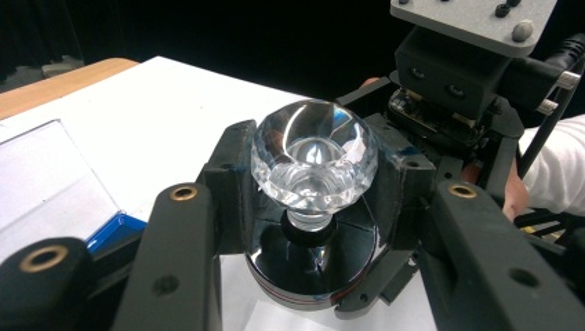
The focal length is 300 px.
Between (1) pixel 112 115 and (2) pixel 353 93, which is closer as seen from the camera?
(2) pixel 353 93

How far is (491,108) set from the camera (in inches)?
5.71

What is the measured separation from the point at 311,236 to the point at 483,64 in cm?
9.1

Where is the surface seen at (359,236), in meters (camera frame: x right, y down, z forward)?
(0.024, 0.025, 0.108)

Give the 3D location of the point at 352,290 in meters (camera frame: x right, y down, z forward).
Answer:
(0.022, 0.045, 0.109)

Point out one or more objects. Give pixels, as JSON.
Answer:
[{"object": "clear faceted glass knob", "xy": [313, 162]}]

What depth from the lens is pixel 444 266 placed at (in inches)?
2.83

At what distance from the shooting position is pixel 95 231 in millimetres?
223

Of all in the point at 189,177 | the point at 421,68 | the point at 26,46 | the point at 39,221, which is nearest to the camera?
the point at 421,68

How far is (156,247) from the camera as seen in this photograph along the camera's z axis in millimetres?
59

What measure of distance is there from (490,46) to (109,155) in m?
0.34

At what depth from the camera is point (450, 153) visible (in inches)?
5.69

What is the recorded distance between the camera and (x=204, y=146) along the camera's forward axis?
1.169 ft

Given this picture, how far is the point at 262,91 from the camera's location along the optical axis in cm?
49.9

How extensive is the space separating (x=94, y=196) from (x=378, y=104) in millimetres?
258

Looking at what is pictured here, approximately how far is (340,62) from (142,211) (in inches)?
25.67

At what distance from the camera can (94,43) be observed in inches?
45.13

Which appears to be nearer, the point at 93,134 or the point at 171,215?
the point at 171,215
